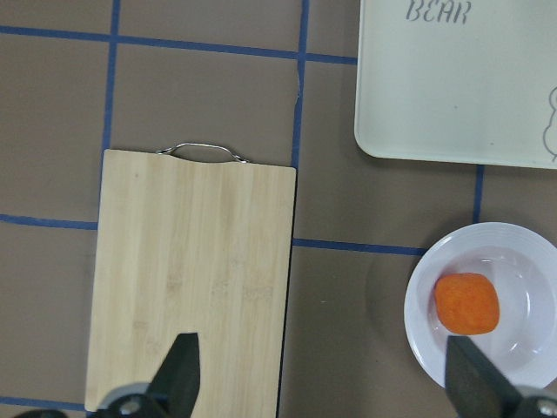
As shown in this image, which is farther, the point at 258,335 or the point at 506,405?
the point at 258,335

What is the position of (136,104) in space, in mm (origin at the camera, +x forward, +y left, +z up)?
(516, 185, 135)

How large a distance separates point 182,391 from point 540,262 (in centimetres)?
51.7

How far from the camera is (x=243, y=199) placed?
0.510 metres

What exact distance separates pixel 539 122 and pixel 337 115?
10.39 inches

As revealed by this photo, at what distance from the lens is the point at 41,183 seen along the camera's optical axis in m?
0.515

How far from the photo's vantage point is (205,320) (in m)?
0.510

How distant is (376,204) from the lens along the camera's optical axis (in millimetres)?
523

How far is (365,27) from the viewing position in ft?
1.697

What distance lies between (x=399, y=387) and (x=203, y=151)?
39.8cm

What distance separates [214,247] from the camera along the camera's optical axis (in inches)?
20.03

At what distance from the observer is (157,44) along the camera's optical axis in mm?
515

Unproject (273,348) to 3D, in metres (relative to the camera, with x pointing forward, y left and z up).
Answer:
(0.514, 0.009, -0.176)

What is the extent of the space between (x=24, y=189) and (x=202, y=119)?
0.800 feet

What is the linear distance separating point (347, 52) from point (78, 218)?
0.405 m

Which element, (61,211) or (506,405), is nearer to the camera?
(506,405)

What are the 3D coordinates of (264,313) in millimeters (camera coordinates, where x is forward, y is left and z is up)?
(512, 21, -131)

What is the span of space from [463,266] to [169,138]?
408 mm

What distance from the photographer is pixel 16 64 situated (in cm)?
51.3

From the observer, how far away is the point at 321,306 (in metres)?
0.524
